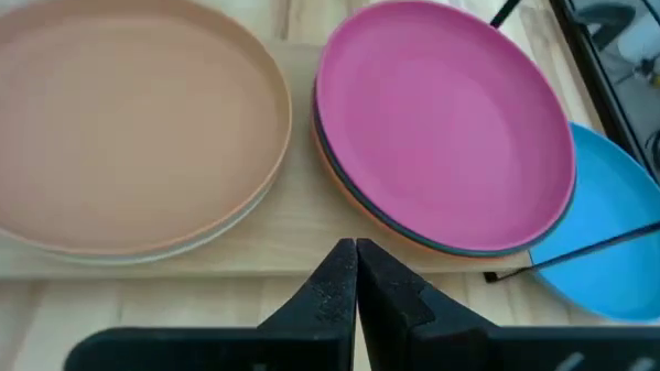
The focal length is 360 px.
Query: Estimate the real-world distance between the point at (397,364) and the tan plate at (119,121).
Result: 238 mm or so.
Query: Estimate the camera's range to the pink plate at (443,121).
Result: The depth is 267 mm.
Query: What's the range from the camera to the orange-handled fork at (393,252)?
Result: I don't see the orange-handled fork anywhere in the frame.
